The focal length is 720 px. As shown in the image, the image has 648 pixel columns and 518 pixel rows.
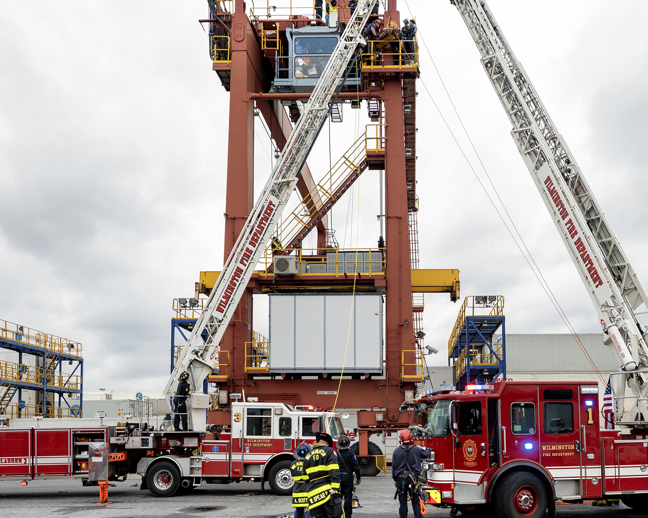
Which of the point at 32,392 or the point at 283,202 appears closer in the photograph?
the point at 283,202

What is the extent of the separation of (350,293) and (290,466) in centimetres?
1098

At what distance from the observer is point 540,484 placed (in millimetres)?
13143

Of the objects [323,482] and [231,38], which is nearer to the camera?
[323,482]

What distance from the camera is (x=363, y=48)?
2833cm

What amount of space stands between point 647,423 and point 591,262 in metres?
4.16

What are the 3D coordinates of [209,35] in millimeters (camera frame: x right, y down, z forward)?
(-4910, -9624, 30834)

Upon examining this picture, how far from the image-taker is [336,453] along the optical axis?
1182 cm

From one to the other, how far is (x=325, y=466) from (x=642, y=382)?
8773 millimetres

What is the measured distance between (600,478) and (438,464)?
3.18 m

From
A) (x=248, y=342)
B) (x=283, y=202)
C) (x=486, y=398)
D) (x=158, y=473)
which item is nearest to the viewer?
(x=486, y=398)

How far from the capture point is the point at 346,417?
2141 centimetres

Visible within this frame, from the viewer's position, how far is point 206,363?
71.6ft

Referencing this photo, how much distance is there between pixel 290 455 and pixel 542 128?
10942 mm

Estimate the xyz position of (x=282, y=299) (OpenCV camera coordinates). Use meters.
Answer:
(-1.67, 1.63, 28.60)

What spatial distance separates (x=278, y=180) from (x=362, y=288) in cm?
731

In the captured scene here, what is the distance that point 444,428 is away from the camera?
13.3 m

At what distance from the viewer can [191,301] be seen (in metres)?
36.1

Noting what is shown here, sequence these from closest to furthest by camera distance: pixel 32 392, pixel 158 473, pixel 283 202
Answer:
pixel 158 473 → pixel 283 202 → pixel 32 392

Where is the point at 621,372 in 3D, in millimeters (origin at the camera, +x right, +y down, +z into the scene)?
(6708, 2568, 16208)

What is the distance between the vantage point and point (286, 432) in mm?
19249

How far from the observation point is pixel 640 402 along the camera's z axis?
51.5 feet

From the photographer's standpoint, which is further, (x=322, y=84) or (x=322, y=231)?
(x=322, y=231)
